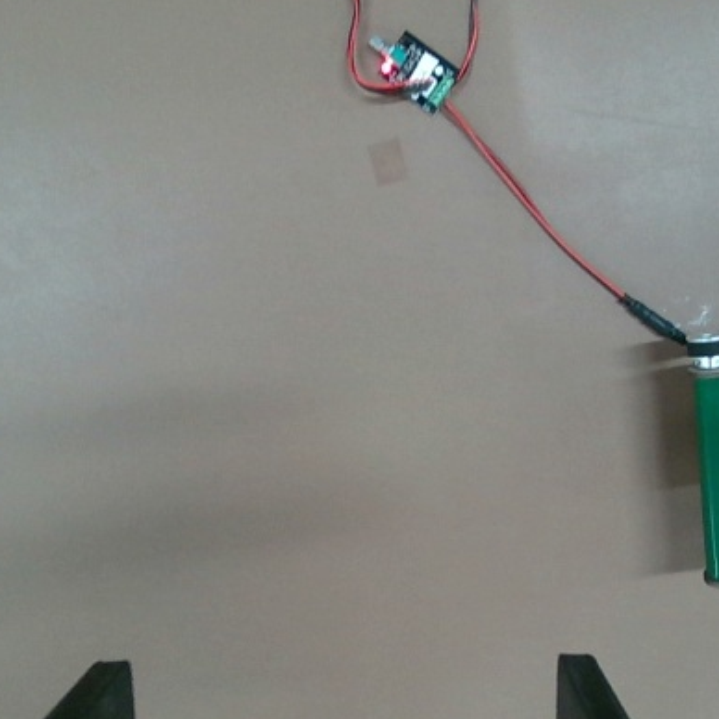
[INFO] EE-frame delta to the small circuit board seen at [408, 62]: right by 1.9 centimetres; up by 26.9 centimetres; forward by 35.8 centimetres
